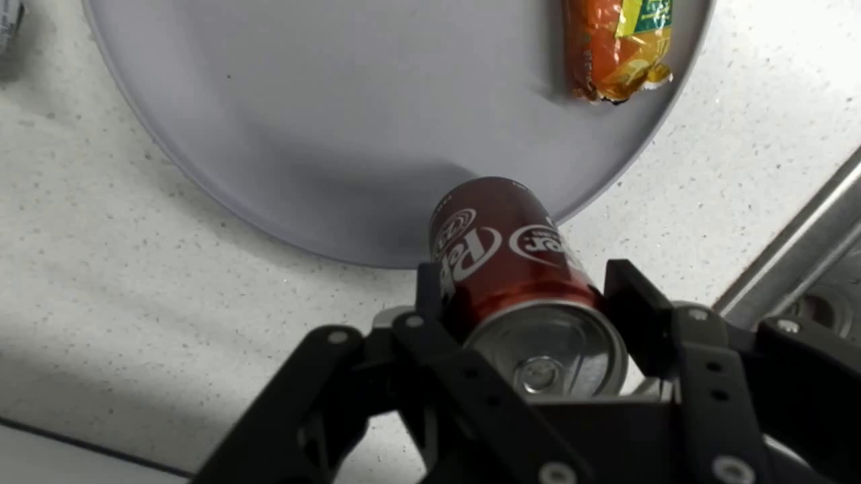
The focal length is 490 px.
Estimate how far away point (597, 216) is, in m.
0.27
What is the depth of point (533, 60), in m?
0.23
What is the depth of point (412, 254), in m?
0.27
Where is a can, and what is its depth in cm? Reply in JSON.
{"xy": [497, 249], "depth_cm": 15.9}
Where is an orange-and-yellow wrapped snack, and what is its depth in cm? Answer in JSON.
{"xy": [615, 50], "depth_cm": 20.9}
